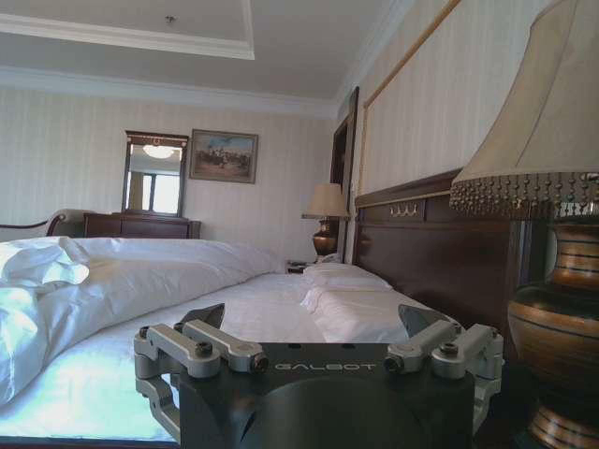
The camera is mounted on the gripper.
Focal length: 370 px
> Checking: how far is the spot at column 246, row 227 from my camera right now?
I'd estimate 444.1 cm.
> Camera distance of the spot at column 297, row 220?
About 448.6 cm from the camera.
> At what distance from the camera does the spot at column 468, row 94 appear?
It's about 138.5 cm away.
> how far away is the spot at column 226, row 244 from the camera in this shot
About 198.1 cm.
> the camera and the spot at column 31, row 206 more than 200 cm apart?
Yes.
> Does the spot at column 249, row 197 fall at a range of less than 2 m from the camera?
No.
